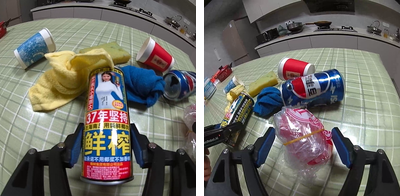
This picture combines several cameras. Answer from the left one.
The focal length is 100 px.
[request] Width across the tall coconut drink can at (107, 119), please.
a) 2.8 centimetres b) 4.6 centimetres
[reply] b
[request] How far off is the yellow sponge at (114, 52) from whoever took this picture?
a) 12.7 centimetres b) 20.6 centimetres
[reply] b
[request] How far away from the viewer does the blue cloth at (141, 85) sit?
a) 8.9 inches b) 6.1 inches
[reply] b
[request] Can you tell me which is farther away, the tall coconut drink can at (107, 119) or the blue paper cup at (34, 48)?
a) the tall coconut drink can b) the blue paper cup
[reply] b
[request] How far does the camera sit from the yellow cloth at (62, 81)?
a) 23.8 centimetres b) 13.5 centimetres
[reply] b
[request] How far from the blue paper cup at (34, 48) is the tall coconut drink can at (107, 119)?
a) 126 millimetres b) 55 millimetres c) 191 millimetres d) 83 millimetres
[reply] c
